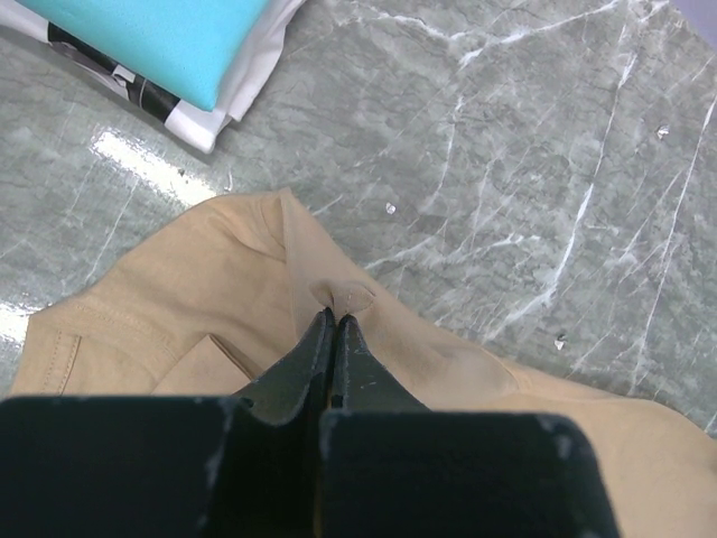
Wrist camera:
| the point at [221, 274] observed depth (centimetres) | 26 |
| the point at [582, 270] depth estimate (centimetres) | 34 |
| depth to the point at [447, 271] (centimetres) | 30 |
